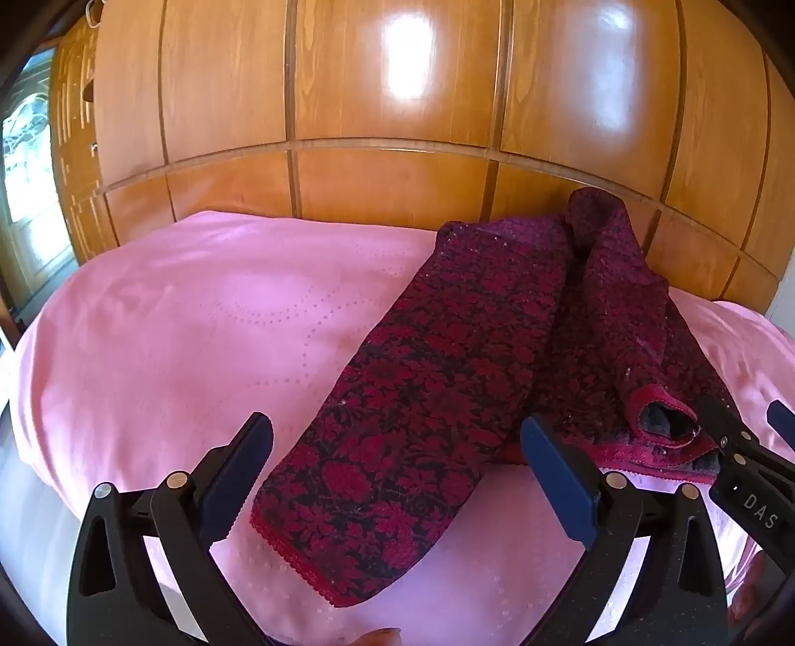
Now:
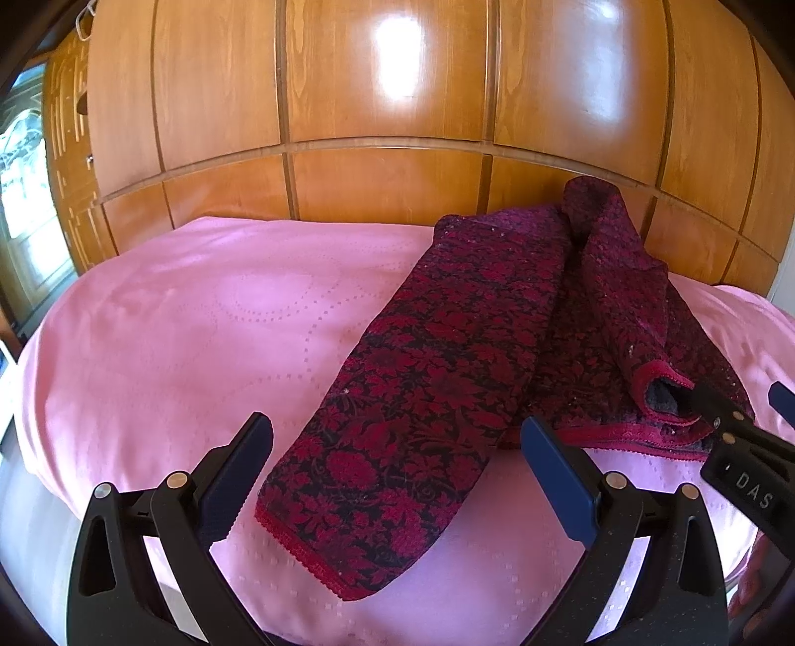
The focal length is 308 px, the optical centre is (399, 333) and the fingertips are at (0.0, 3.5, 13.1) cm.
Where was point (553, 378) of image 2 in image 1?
[550, 394]
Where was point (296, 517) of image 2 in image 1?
[291, 525]
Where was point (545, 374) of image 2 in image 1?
[542, 391]
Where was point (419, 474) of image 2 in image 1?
[413, 488]
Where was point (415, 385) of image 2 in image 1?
[412, 399]
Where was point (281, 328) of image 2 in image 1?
[280, 331]
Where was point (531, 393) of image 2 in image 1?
[526, 409]
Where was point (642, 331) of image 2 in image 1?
[640, 350]
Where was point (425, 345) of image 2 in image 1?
[424, 358]
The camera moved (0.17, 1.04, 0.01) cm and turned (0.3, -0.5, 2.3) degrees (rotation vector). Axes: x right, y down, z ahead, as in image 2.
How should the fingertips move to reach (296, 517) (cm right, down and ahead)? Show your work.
Same point in image 1: (291, 525)
Lens distortion: too large to triangulate
Estimated depth ≈ 14.1 cm
Right of the camera ≈ -5.7 cm
Down from the camera ≈ 10.2 cm
From the fingertips = (right, down, depth) − fingertips = (-5.7, 10.2, 14.1) − (0.0, 3.5, 13.1) = (-5.7, 6.7, 1.0) cm
Would closing now pinch that exact spot? no
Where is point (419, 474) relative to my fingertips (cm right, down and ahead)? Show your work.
Same point in image 1: (413, 488)
Lens distortion: too large to triangulate
Estimated depth ≈ 16.6 cm
Right of the camera ≈ 1.2 cm
Down from the camera ≈ 8.2 cm
From the fingertips = (right, down, depth) − fingertips = (1.2, 8.2, 16.6) − (0.0, 3.5, 13.1) = (1.2, 4.7, 3.5) cm
Would closing now pinch that exact spot? no
